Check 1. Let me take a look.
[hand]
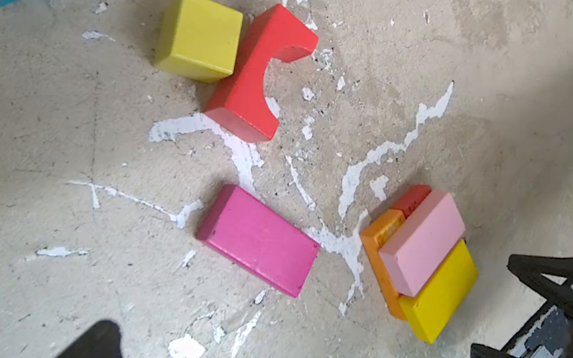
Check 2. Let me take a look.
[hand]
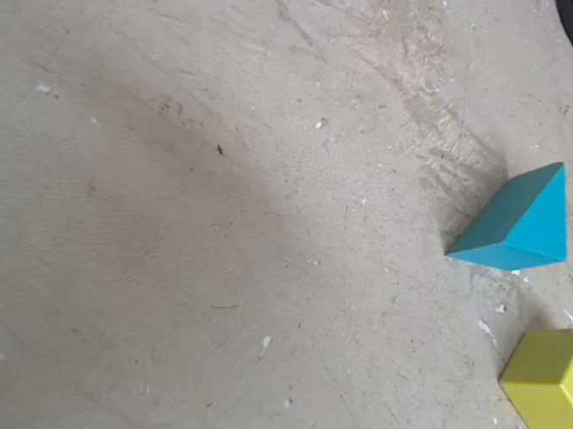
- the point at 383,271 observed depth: 0.215 metres
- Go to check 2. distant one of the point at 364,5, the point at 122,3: the point at 364,5
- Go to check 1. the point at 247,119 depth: 0.215 metres
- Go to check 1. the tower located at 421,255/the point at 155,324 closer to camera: the point at 155,324
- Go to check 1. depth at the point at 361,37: 0.285 metres
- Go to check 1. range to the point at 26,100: 0.199 metres
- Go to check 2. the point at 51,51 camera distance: 0.169 metres
